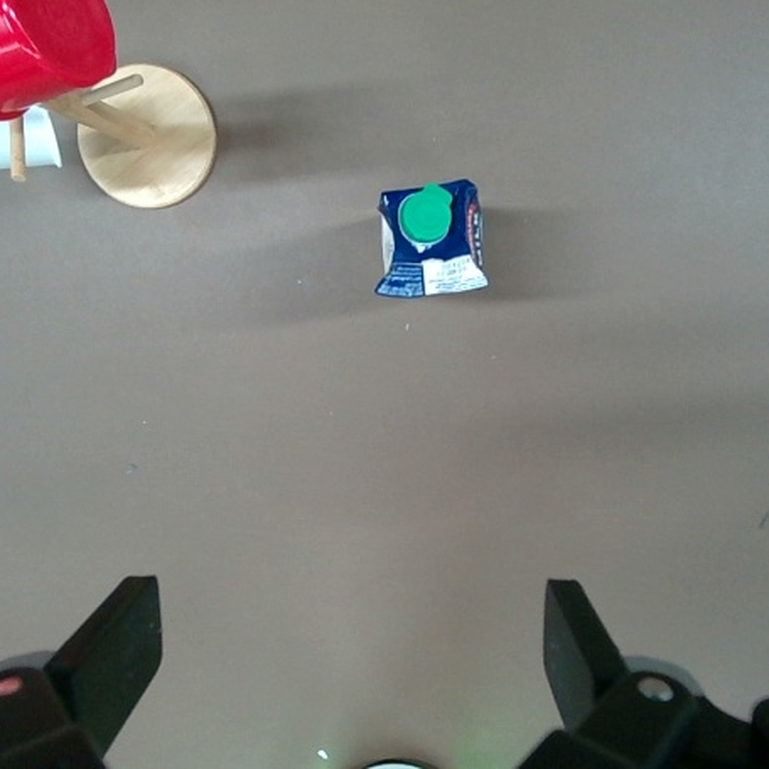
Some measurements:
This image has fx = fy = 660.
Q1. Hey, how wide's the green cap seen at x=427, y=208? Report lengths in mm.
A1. 31mm

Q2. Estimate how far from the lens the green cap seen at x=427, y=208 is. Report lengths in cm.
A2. 40.1cm

